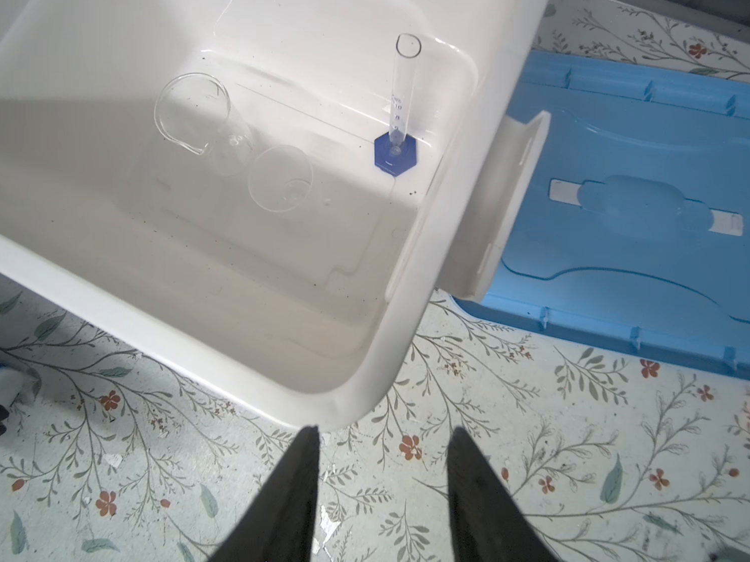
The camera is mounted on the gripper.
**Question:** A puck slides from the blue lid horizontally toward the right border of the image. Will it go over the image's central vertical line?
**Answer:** No

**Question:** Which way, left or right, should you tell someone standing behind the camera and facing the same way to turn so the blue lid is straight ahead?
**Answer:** Right

